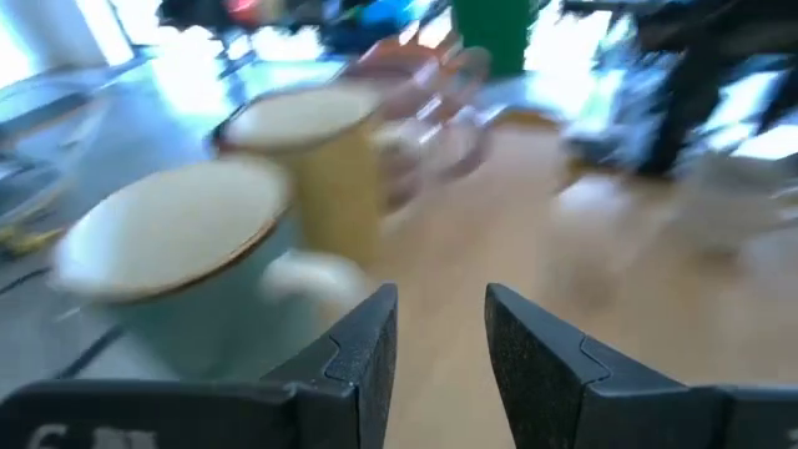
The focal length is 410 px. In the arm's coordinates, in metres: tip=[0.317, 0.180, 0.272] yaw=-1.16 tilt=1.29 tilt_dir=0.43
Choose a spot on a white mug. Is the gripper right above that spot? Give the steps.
White mug: at (175, 250)
Where the gripper would land: below the picture
Gap right in the picture ~ -0.108 m
Gap up in the picture ~ 0.053 m
Picture right, in the arm's axes = (cos(yaw), sin(yaw)) = (cos(-1.16), sin(-1.16)) = (0.399, -0.917)
Picture up, in the arm's axes = (-sin(yaw), cos(yaw)) = (0.917, 0.399)
Move = gap right * picture right + gap up * picture up = -0.108 * (0.399, -0.917) + 0.053 * (0.917, 0.399) = (0.006, 0.120) m
Goal = tip + move = (0.317, 0.180) + (0.006, 0.120) = (0.323, 0.300) m
Distance to move = sqrt(0.006**2 + 0.120**2) = 0.120 m
Lined up (within 0.02 m)? 0.120 >= 0.02, so no
